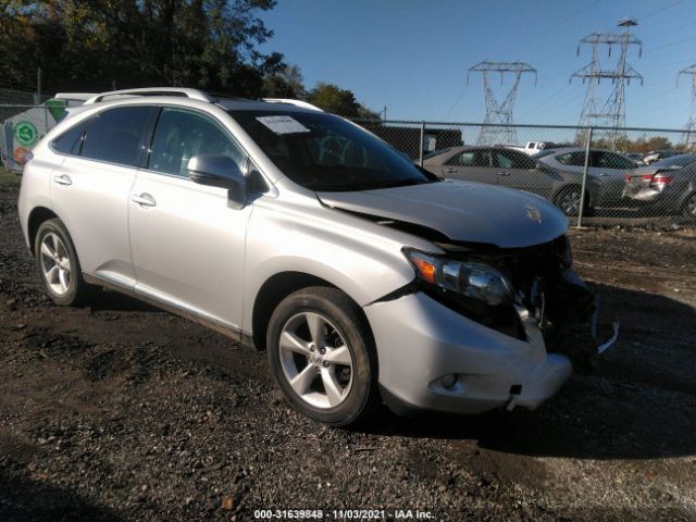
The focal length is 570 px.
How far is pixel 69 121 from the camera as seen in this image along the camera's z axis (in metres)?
4.88

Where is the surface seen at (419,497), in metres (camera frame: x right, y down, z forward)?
(0.32, 1.07, 2.59)

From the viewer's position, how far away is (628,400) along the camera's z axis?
357 centimetres

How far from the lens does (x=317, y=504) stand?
2529 mm

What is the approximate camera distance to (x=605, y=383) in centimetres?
379

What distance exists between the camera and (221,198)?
349 centimetres

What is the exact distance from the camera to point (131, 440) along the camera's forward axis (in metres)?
2.97

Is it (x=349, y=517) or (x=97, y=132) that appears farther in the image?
(x=97, y=132)

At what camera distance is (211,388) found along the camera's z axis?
140 inches

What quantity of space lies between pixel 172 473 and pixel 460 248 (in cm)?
174

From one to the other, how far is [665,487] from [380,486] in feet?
4.45

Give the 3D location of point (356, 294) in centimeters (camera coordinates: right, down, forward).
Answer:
(4, 16, 283)

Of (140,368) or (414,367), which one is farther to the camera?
(140,368)

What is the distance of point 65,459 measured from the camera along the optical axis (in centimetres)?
279

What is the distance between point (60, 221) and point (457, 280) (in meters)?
3.50

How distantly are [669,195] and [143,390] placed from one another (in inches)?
412

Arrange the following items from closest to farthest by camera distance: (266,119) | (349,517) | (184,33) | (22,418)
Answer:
1. (349,517)
2. (22,418)
3. (266,119)
4. (184,33)

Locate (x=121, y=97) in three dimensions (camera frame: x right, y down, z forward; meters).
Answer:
(-1.86, -1.34, 4.70)

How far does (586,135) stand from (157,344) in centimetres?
864

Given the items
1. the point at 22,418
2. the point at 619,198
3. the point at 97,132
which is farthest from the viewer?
the point at 619,198

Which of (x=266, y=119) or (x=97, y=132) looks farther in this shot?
(x=97, y=132)

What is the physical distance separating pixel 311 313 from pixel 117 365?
64.2 inches

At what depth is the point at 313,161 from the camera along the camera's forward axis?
3.75 meters
